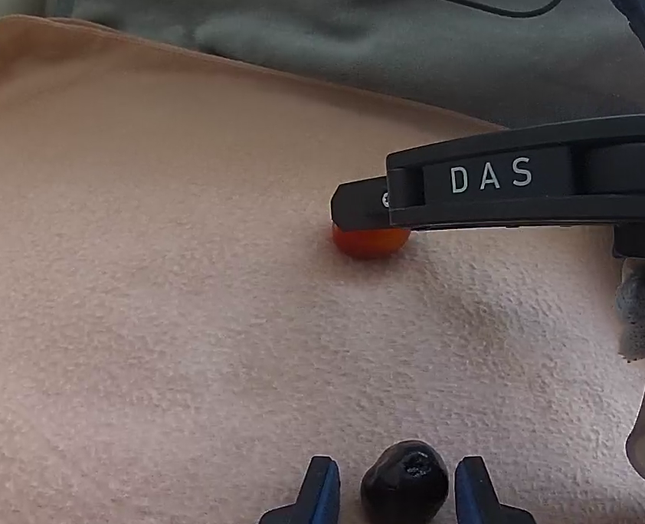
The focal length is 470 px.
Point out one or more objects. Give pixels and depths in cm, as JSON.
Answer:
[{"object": "dark fruit", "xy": [404, 488], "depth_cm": 10.4}, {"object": "peach blanket", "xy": [61, 316], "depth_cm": 14.0}]

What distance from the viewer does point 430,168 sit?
10.6cm

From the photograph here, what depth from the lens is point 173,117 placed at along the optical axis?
0.807ft

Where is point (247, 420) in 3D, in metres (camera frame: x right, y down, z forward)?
(-0.022, 0.044, 0.128)

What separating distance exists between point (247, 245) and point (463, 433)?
106mm

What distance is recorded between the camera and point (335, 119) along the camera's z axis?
0.914 ft

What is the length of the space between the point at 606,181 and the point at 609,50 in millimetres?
249

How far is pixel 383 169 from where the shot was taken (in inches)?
9.74

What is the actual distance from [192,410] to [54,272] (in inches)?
3.07

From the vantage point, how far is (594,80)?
262 millimetres

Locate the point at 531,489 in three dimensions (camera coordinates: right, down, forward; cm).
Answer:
(6.5, 7.0, 12.4)

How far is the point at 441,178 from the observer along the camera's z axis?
10.4 cm

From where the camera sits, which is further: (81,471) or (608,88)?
(608,88)

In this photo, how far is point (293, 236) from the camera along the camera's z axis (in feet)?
0.64

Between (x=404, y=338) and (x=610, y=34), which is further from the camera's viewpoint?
(x=610, y=34)

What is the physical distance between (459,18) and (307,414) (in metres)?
0.25

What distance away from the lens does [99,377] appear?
0.13m

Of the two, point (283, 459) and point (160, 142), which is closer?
point (283, 459)
